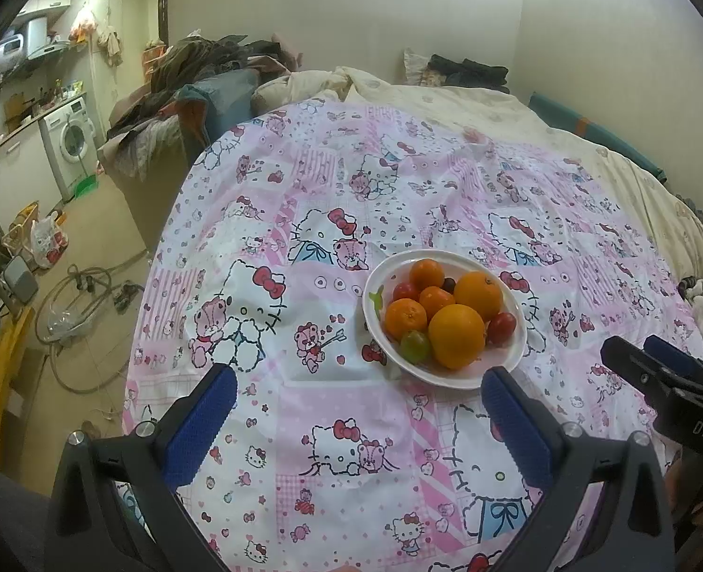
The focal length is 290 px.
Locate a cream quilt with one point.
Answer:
[451, 100]

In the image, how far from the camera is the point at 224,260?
33.0cm

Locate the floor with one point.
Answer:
[87,246]

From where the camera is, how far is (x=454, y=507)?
0.178 metres

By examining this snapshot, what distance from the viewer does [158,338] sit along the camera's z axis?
0.289 meters

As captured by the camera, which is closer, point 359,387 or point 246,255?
point 359,387

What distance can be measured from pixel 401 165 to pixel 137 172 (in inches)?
26.13

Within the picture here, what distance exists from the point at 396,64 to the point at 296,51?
57.4 centimetres

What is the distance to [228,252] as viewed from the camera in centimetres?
33.9

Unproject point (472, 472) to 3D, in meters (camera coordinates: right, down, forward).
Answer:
(0.107, 0.166, 0.203)

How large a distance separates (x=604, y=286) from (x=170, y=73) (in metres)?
1.173

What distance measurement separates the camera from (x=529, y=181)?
0.576 meters

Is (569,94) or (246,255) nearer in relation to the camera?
(246,255)

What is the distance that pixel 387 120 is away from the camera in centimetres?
68.8

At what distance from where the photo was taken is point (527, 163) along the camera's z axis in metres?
0.643

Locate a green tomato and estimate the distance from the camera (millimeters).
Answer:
(415, 345), 266 millimeters

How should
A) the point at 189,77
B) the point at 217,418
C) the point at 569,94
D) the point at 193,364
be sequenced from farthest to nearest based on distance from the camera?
the point at 569,94 → the point at 189,77 → the point at 193,364 → the point at 217,418

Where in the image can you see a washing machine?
(71,140)

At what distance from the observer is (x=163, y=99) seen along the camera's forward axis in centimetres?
56.2

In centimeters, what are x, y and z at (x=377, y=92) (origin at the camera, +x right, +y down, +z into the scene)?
(8.4, -63.8, 80.5)

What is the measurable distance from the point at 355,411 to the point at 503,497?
0.161 m

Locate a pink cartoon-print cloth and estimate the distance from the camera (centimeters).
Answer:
(337, 453), 21.1 centimeters

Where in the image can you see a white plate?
(512,364)
